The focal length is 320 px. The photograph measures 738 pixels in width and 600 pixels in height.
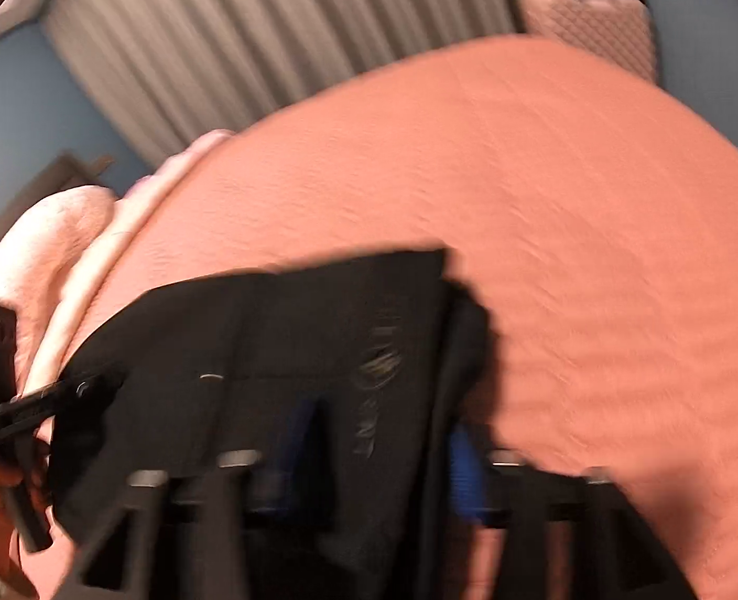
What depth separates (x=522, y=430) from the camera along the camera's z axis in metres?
0.102

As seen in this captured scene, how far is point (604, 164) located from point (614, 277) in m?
0.115

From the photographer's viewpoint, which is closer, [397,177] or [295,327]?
[295,327]

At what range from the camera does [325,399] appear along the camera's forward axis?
0.359ft

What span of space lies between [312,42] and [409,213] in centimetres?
127.6

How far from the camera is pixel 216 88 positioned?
118.8 centimetres

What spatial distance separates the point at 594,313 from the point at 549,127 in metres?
0.209

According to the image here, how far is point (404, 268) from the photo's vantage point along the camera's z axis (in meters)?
0.133

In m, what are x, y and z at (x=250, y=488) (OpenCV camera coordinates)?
(-0.029, 0.045, 0.064)

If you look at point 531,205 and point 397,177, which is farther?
point 397,177

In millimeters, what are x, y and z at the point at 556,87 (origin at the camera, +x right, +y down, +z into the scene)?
(236, -275, 290)

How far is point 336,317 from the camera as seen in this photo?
5.29 inches

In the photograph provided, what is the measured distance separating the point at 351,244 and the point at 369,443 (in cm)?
15.0

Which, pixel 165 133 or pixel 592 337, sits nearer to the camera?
pixel 592 337

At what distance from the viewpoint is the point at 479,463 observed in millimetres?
73

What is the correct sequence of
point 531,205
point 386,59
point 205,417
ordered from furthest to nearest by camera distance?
1. point 386,59
2. point 531,205
3. point 205,417

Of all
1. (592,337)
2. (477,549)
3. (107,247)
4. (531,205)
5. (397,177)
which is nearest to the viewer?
(477,549)

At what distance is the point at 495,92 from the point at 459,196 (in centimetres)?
25.2

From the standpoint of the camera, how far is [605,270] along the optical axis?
12.6 centimetres

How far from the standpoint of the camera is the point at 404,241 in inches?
7.73

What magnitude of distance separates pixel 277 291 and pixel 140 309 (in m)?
0.176

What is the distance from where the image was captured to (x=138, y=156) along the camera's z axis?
1.563 m

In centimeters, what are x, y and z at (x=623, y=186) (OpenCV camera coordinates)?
(16.7, -7.7, 15.2)
